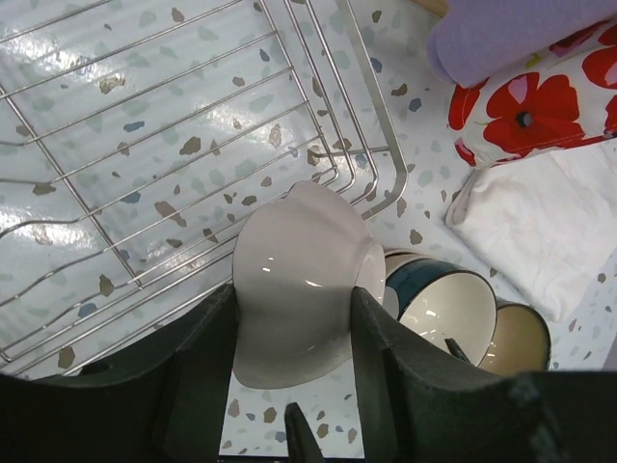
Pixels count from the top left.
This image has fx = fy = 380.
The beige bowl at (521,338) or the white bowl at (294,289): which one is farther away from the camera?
beige bowl
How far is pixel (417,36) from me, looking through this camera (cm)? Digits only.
36.5
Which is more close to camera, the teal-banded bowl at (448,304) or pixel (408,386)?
pixel (408,386)
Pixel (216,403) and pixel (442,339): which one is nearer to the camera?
pixel (216,403)
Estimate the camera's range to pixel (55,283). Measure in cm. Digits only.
30.4
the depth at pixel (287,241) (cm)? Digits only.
14.1
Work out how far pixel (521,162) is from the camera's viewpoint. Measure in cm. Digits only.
41.8
